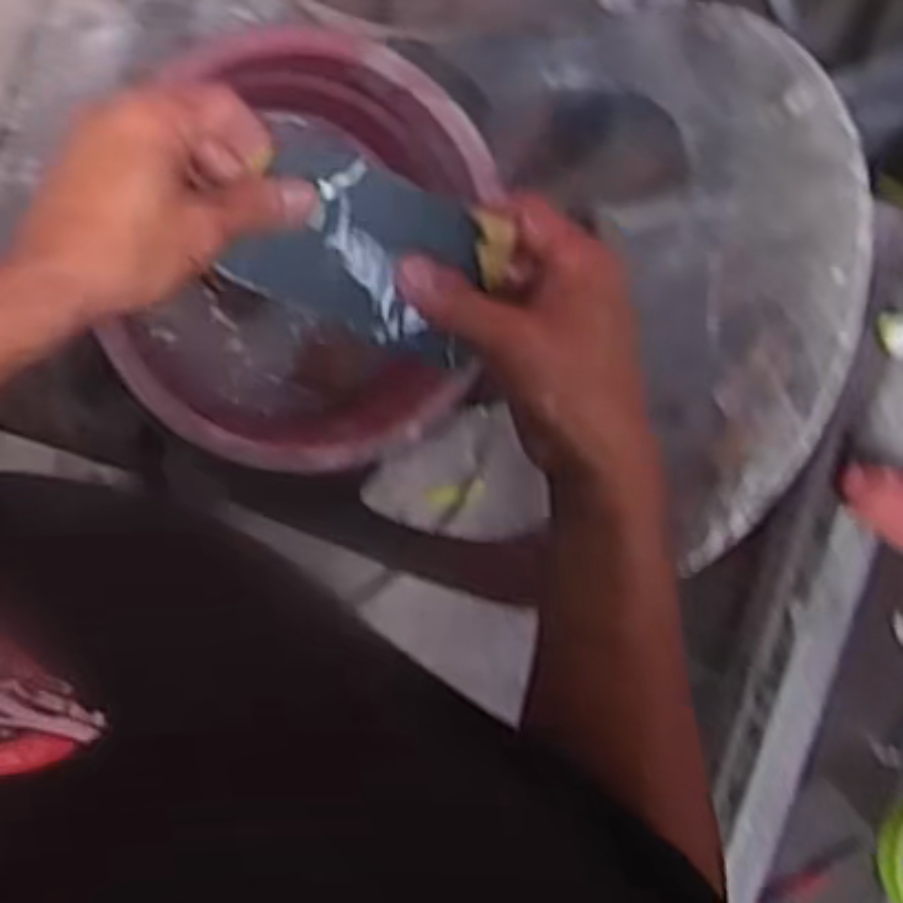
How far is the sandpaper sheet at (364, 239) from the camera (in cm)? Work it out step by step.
Edges: (216, 259), (453, 357)
True size ~ 10.7 cm
Size in the image = sqrt((453 - 216)**2 + (357 - 259)**2) = 256 px
Focal length ~ 1280 px
Depth = focal length * true size / size in the image = 1280 * 10.7 / 256 = 53.5 cm
